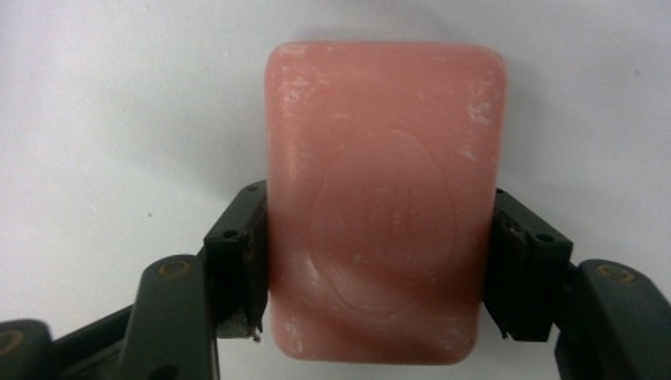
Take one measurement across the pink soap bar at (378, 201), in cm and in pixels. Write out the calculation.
Physical span ~ 4.6 cm
Opposite edges: (268, 199), (492, 205)
Span in the image = sqrt((492 - 268)**2 + (205 - 199)**2) = 224 px
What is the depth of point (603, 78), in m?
0.099
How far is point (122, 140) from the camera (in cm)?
10.3
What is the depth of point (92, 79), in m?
0.099
